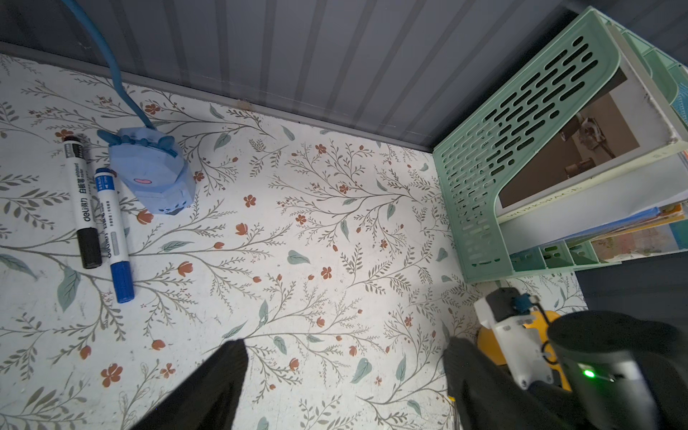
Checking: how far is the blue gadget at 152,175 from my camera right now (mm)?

224 mm.

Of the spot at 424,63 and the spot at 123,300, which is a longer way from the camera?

The spot at 424,63.

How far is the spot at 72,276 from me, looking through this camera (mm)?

238 mm.

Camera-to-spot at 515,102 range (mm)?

348 mm.

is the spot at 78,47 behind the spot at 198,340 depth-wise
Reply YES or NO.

YES.

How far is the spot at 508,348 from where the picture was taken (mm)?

272 mm.

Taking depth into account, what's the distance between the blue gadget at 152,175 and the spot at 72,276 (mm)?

129 mm.

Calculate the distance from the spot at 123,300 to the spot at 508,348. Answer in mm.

411 mm.

